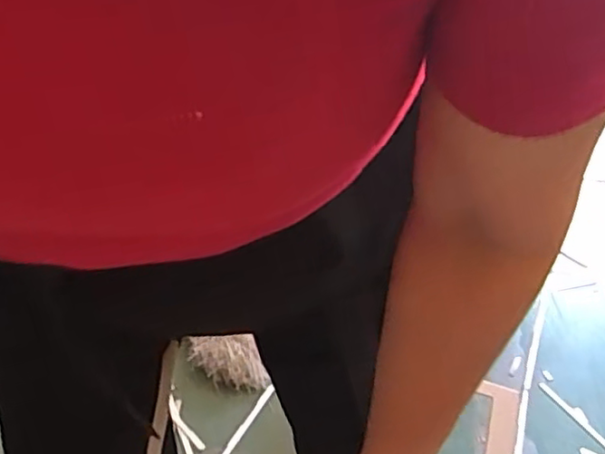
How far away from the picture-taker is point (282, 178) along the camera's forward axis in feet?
0.78

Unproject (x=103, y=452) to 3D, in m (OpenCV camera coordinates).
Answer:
(-0.168, 0.196, 0.563)

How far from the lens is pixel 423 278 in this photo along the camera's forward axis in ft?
1.07

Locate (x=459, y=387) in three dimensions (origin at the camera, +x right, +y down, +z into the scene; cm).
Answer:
(8.8, 9.0, 34.0)

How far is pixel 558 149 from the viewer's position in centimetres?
27.0

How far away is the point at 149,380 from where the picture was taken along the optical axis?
58.3 centimetres

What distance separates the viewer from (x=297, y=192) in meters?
0.25

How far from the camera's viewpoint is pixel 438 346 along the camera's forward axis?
0.34m

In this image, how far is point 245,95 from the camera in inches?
7.90

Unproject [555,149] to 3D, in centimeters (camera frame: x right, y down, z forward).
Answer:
(11.0, -3.3, 27.1)

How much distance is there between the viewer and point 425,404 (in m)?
0.35

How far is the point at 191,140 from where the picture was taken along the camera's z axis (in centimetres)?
20.8

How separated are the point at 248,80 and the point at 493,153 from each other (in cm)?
13.4
